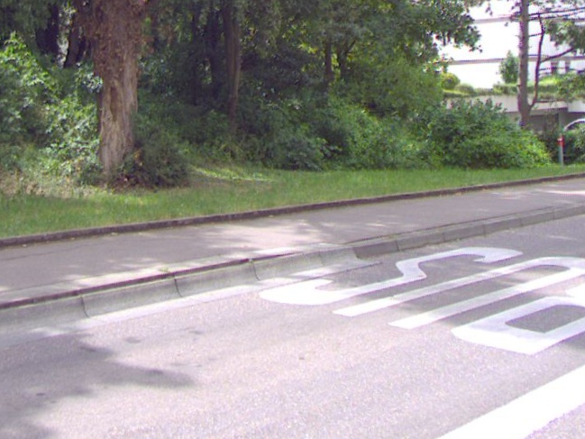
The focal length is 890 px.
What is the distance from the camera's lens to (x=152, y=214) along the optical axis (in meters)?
9.96

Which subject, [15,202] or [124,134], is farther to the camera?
[124,134]

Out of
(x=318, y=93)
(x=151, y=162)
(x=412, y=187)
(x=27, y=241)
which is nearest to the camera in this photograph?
(x=27, y=241)

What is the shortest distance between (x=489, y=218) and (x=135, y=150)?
16.3 ft

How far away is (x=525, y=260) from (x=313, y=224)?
2.15 metres

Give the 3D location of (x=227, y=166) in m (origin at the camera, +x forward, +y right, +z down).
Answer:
(17.49, -1.24, -0.97)

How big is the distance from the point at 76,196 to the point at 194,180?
2.94 metres

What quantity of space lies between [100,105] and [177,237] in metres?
5.96

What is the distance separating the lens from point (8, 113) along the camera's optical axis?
46.6ft

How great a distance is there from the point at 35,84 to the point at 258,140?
17.0ft

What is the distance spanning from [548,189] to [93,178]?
7.20m

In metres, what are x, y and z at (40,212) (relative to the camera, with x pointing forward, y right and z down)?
(9.89, -2.81, -0.04)

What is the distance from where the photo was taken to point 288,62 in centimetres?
2120

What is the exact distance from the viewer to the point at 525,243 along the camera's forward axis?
10.5 meters

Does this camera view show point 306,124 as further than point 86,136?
Yes

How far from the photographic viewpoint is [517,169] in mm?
17869

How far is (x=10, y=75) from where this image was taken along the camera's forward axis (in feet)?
49.3

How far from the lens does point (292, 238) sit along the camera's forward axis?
9.47 metres

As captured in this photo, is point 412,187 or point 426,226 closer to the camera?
point 426,226

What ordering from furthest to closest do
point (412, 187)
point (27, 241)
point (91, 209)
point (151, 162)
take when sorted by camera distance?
point (412, 187)
point (151, 162)
point (91, 209)
point (27, 241)

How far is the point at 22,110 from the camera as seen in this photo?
1460 cm

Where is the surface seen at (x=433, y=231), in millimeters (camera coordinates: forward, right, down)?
(10551, 1465, 100)

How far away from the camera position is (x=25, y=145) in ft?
45.4
